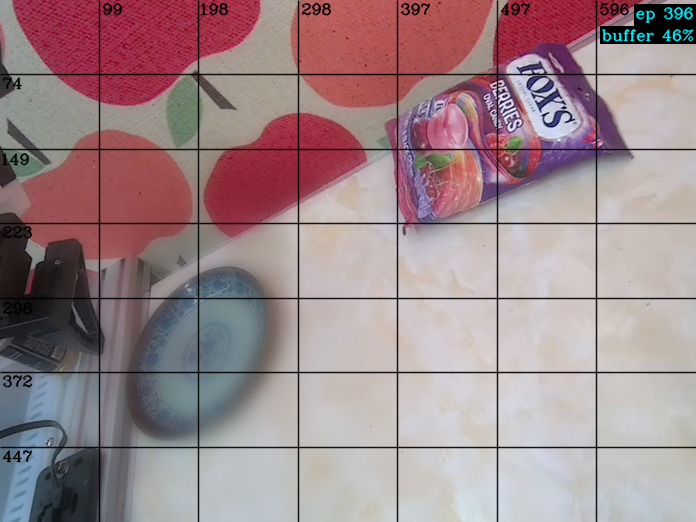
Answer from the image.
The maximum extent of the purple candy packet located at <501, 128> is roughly 16.0 centimetres.
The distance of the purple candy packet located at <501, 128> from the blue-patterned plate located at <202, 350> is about 30.2 centimetres.
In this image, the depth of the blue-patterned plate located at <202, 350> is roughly 41.2 centimetres.
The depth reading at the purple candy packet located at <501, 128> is 34.5 centimetres.
